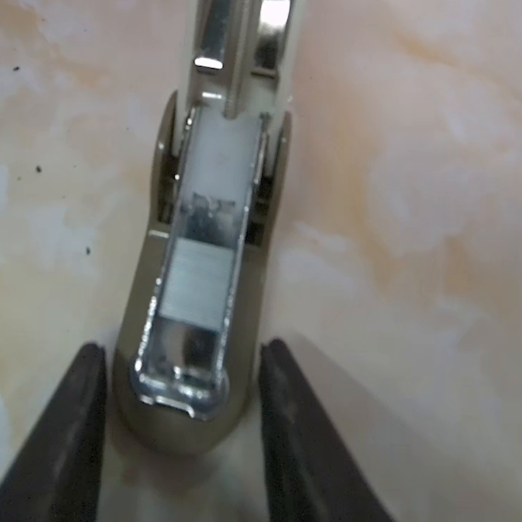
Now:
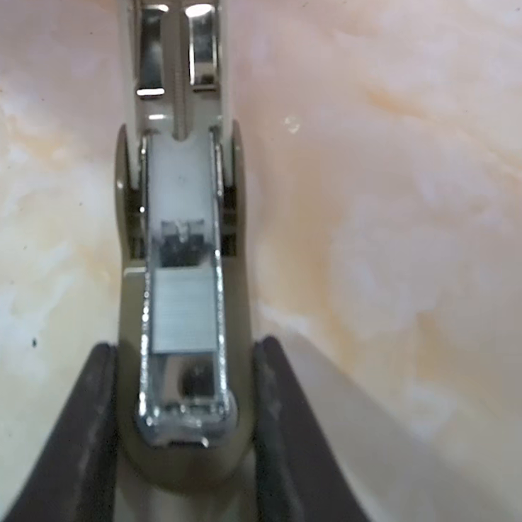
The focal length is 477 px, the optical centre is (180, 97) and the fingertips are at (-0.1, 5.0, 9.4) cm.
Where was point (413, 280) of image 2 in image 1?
[442, 207]
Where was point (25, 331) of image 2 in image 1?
[78, 241]
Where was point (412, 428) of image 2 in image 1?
[438, 337]
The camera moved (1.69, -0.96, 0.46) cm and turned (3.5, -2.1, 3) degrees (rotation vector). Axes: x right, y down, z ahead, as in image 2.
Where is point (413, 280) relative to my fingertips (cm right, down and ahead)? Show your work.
Same point in image 1: (442, 207)
Lens distortion: small
Without the rotation = (442, 207) rotated by (-3.5, 2.1, -3) degrees = (476, 226)
Shift in x = 476 - 413 = 63 px
Pixels from centre = 476 - 180 = 296 px
Depth = (focal length * move right - pixels from centre * move ahead) / shift = (477 * 1.69 - 296 * 0.46) / 63 = (806.13 - 136.16) / 63 = 669.97 / 63 = 10.6 cm
Right of the camera ~ 5.2 cm
Down from the camera ~ 3.8 cm
From the fingertips = (right, down, depth) - fingertips = (5.2, 3.8, 10.6) - (-0.1, 5.0, 9.4) = (5.3, -1.2, 1.2) cm
Would closing now pinch that exact spot? no
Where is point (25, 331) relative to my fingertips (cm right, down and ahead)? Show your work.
Same point in image 1: (78, 241)
Lens distortion: small
Without the rotation = (78, 241) rotated by (-3.5, 2.1, -3) degrees = (103, 277)
Shift in x = 103 - 25 = 78 px
Pixels from centre = 103 - 180 = -77 px
Depth = (focal length * move right - pixels from centre * move ahead) / shift = (477 * 1.69 - (-77) * 0.46) / 78 = (806.13 - (-35.42)) / 78 = 841.55 / 78 = 10.8 cm
Right of the camera ~ -3.5 cm
Down from the camera ~ 5.0 cm
From the fingertips = (right, down, depth) - fingertips = (-3.5, 5.0, 10.8) - (-0.1, 5.0, 9.4) = (-3.4, 0.0, 1.4) cm
Would closing now pinch that exact spot? maybe
